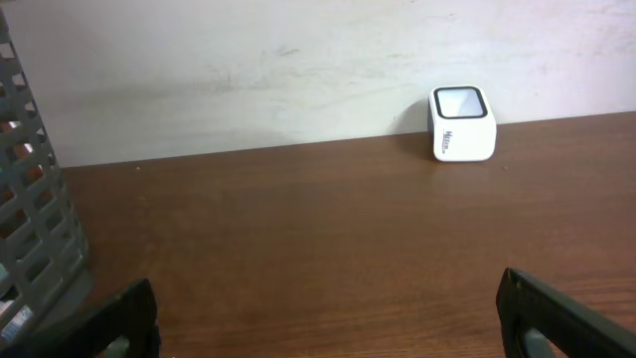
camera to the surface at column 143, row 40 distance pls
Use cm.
Its depth is about 53.9cm.
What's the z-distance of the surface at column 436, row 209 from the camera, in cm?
That's 41.2cm.
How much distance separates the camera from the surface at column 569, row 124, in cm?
Roughly 58.9cm from the viewpoint.
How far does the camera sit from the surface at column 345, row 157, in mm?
About 564mm from the camera.
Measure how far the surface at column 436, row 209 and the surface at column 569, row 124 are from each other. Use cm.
Just about 38.6cm.
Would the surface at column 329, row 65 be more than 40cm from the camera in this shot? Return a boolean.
true
